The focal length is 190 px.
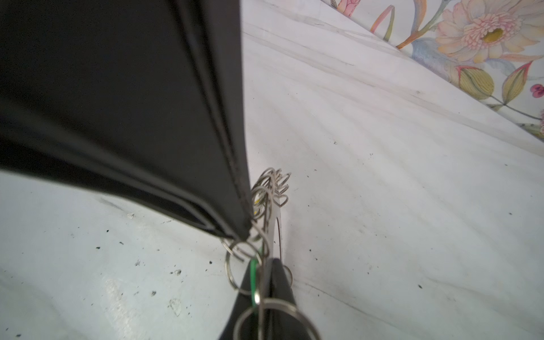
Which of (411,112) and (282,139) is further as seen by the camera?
(411,112)

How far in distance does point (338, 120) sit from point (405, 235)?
160 millimetres

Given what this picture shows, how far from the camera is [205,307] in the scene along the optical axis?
0.544 ft

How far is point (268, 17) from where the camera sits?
411 mm

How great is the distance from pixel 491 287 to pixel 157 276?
32.6 centimetres

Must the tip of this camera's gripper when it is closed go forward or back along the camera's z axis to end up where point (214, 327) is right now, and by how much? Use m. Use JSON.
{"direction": "forward", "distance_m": 0.066}

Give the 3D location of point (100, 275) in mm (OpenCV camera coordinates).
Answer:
(-148, 97, 171)

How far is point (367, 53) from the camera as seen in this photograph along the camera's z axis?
0.377 m

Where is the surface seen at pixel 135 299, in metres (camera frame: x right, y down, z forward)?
(-0.112, 0.113, 0.165)

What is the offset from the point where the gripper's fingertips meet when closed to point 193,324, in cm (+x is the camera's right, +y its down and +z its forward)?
(-5.9, 7.9, 6.5)

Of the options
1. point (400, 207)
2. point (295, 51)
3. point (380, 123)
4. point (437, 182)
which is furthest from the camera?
point (295, 51)

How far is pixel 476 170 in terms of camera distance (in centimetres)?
25.9

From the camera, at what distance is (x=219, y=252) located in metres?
0.187

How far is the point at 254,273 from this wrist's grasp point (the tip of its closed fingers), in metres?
0.016

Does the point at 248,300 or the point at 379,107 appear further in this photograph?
the point at 379,107

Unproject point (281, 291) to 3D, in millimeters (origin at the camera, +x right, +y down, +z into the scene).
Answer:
(6, 45, 70)

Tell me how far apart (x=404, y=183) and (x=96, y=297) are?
1.121 ft

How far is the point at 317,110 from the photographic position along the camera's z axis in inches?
11.43

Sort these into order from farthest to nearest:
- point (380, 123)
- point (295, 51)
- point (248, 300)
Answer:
1. point (295, 51)
2. point (380, 123)
3. point (248, 300)

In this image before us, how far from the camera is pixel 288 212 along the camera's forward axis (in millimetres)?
212

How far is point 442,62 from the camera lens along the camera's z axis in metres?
0.379

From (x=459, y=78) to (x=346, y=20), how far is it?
253 mm

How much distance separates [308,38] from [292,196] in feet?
1.059

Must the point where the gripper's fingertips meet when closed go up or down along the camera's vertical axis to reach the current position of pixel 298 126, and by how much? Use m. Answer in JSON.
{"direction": "up", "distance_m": 0.096}

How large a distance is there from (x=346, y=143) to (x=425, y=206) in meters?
0.115

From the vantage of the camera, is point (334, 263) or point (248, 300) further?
point (334, 263)

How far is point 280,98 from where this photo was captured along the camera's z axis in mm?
297
